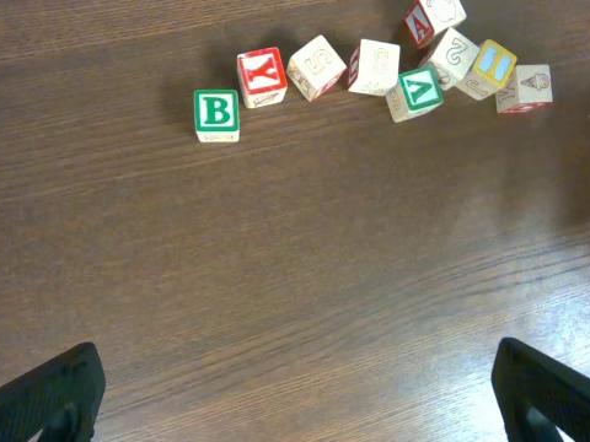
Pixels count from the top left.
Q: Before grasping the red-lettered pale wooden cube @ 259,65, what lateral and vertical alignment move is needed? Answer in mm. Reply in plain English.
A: Move 29 mm to the left and 47 mm up.
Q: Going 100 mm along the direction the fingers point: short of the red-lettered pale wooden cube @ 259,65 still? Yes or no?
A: yes
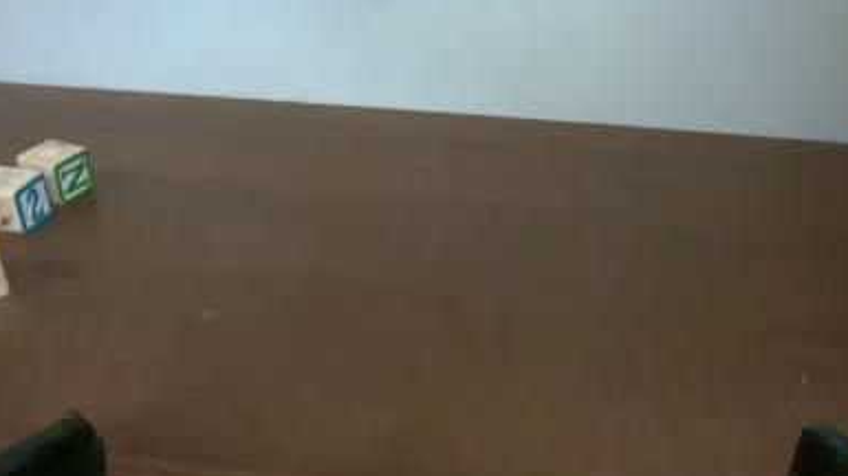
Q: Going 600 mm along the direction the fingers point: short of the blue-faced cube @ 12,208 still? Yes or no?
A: no
